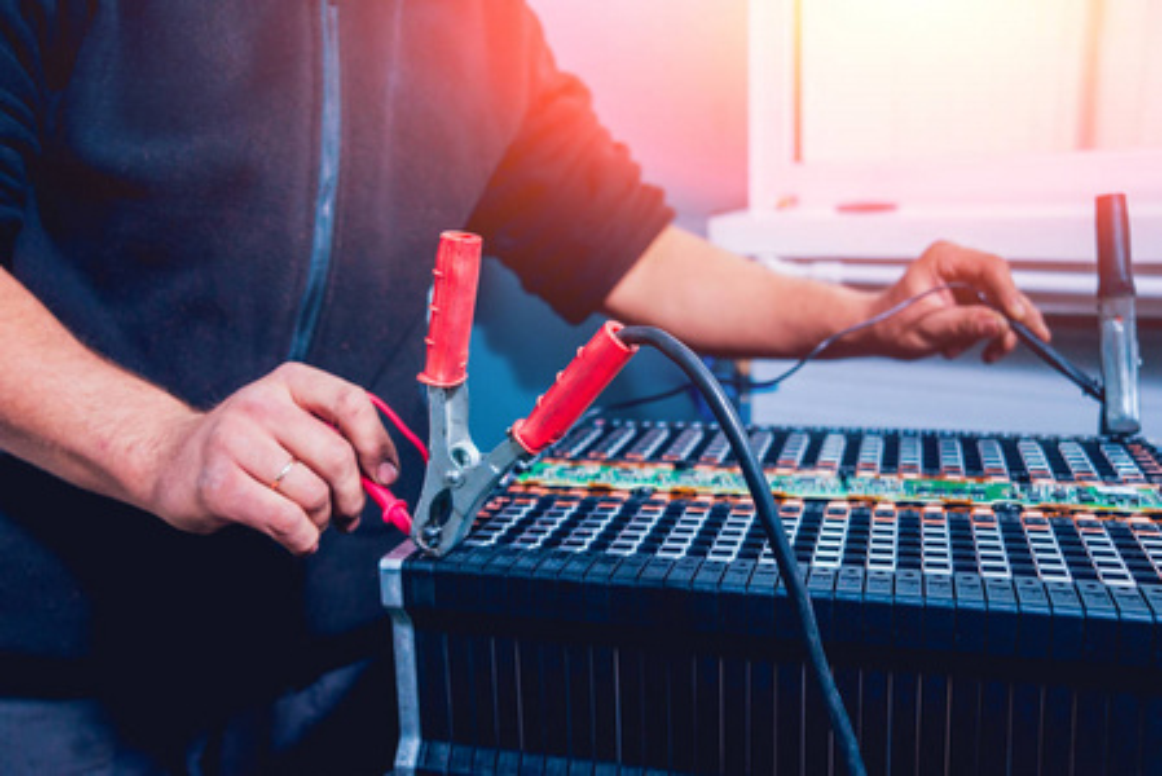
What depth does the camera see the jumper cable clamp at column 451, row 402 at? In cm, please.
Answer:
71.9 centimetres.
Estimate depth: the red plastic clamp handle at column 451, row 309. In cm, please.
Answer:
69.0 centimetres.
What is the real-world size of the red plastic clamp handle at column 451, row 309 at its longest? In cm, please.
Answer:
7.5 centimetres.
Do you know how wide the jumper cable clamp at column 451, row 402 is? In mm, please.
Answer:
80 millimetres.
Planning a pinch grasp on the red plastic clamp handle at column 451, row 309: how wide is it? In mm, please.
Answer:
20 millimetres.
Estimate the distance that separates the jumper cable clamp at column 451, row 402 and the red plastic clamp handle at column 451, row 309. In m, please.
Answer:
0.054 metres.
